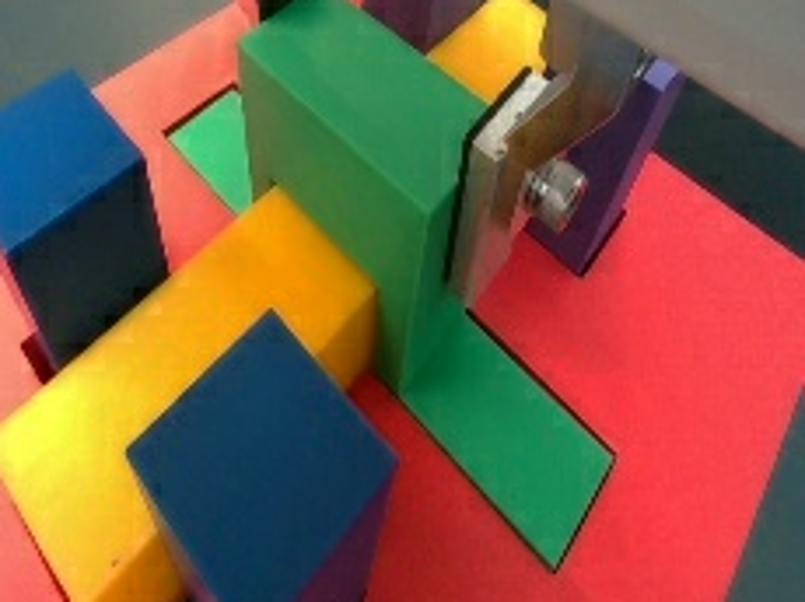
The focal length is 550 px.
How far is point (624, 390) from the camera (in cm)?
15.7
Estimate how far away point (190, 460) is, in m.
0.082
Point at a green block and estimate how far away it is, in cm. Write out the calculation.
Location: (519, 446)
Edges: (469, 477), (548, 393)
Span in pixels = √((548 − 469)² + (477 − 393)²) = 115 px
True span ≈ 3.1 cm
Depth = focal length × true span / span in pixels = 550 × 3.1 / 115 = 14.8 cm
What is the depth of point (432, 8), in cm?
17.5
